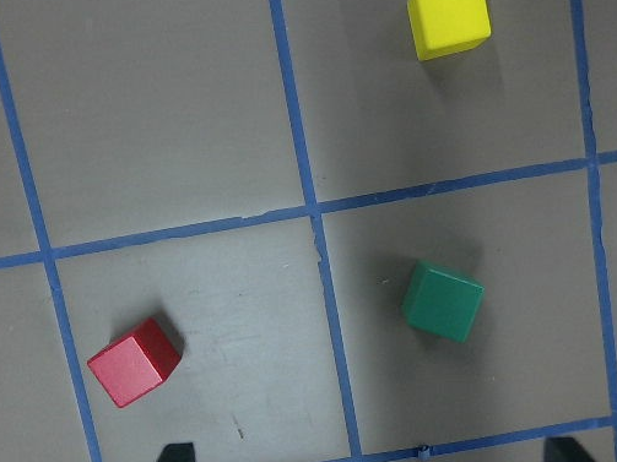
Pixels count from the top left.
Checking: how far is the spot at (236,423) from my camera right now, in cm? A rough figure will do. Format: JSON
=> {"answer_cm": 53}
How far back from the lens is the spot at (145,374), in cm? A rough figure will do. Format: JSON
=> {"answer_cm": 47}
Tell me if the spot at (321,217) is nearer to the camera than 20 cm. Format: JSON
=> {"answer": false}
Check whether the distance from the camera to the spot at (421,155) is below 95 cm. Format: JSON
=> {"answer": true}
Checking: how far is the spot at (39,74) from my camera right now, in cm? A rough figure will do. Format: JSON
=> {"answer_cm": 49}
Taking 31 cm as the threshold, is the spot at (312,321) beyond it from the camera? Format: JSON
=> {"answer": true}
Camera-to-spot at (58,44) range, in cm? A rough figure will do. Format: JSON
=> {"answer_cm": 49}
